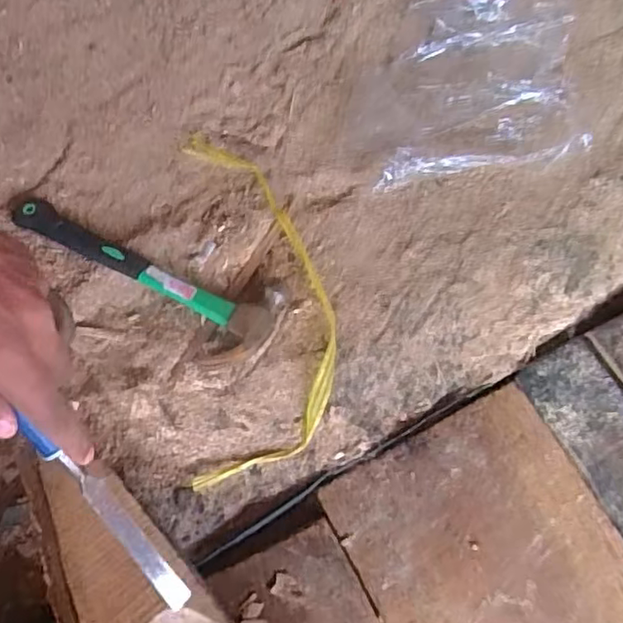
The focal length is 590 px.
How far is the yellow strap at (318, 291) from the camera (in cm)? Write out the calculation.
Edge pixels: (196, 134), (203, 490)
True span ≈ 31.2 cm
Span in pixels = √((203 − 196)² + (490 − 134)²) = 356 px
Distance from the camera = focal length × true span / span in pixels = 590 × 31.2 / 356 = 51.7 cm
